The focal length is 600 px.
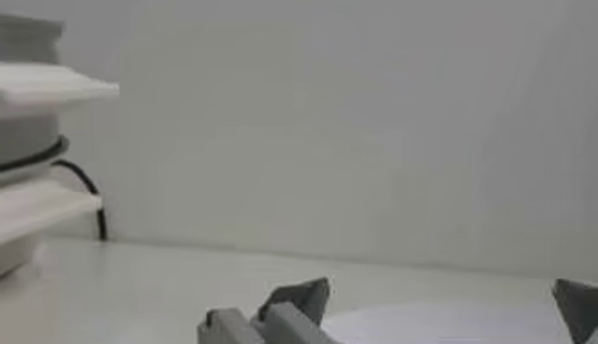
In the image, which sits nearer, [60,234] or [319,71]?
[319,71]

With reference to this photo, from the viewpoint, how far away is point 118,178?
67.1 centimetres

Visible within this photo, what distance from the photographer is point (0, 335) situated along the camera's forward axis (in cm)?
34.1

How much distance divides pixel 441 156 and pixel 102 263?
34.8 cm

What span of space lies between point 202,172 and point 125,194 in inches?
3.36

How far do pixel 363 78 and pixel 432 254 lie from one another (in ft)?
0.65

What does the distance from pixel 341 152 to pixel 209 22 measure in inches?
7.40

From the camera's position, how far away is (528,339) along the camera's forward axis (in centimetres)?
42.6

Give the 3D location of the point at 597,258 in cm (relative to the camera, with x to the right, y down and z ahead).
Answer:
(31.5, 9.3, 58.6)

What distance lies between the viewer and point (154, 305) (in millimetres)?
530

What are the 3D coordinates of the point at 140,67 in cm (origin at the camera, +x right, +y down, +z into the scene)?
(-15.8, -10.7, 64.6)

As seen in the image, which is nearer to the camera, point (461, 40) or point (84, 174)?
point (461, 40)

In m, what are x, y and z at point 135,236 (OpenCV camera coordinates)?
(-0.169, 0.068, 0.679)

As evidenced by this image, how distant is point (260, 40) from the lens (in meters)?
0.62

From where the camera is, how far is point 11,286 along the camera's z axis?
0.35m

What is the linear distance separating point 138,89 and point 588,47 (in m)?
0.46

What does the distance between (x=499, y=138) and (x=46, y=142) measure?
410 mm

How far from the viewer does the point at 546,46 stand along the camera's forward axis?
1.830ft

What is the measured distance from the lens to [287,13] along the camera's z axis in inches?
23.88

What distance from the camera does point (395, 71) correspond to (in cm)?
59.3

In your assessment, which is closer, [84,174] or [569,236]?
[569,236]
